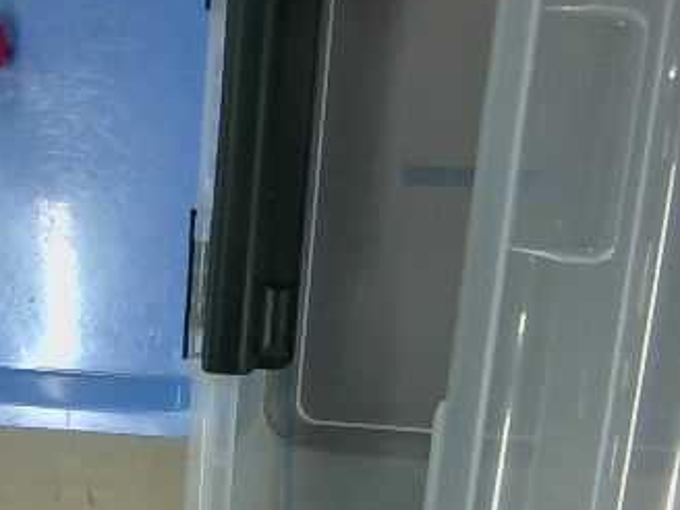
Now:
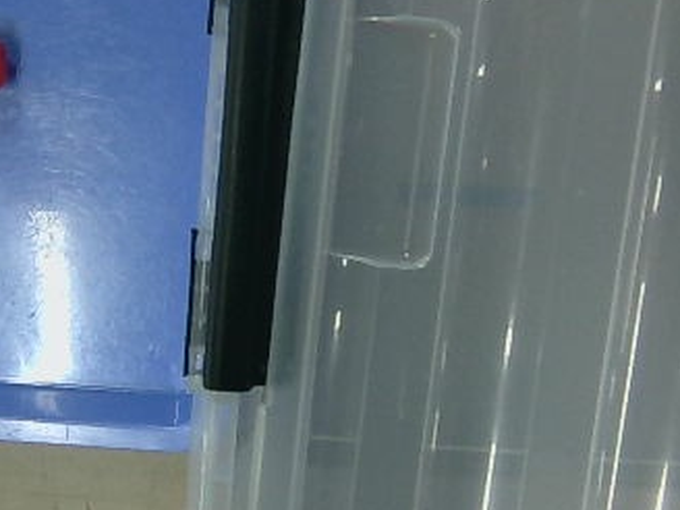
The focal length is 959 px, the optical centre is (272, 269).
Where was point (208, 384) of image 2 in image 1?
[207, 367]
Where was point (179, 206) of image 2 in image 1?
[179, 188]
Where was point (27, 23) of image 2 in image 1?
[26, 3]
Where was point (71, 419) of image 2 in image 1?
[72, 405]
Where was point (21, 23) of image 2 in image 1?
[19, 3]
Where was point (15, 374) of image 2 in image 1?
[16, 359]
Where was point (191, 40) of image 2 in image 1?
[190, 18]
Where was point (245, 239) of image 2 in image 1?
[245, 219]
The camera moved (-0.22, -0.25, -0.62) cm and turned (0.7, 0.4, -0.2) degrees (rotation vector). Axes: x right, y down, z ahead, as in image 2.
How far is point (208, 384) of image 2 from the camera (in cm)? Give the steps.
Same point in image 1: (207, 367)
Lens distortion: small
With the camera's turn undone = (207, 367) rotated by (-0.7, -0.4, 0.2) degrees = (200, 379)
Disparity in x = 200 − 208 = -8 px, too small to triangulate
Depth by eye ≈ 33.5 cm
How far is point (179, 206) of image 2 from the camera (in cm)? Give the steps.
Same point in image 1: (179, 188)
Lens distortion: small
With the camera's turn undone = (179, 188) rotated by (-0.7, -0.4, 0.2) degrees = (173, 199)
Disparity in y = 199 − 206 = -7 px, too small to triangulate
Depth by eye ≈ 50.3 cm
